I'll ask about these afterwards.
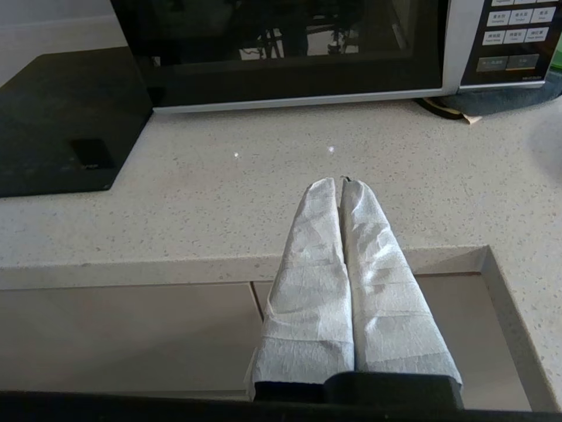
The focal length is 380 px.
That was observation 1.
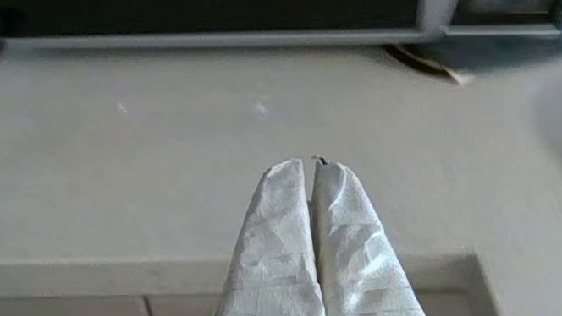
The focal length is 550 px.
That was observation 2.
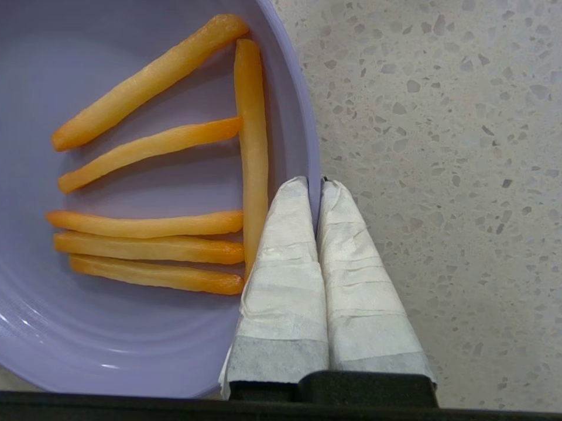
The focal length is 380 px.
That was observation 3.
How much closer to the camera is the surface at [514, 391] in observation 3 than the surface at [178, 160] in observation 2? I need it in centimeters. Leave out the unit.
23.5

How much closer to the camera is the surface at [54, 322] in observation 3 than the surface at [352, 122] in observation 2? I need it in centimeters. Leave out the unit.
26.4

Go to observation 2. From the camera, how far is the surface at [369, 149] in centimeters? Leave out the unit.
42.1

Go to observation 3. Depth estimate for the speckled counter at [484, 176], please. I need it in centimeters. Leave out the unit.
15.0

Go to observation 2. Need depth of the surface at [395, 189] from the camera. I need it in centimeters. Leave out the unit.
38.9

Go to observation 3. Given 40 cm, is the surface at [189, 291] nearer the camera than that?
yes

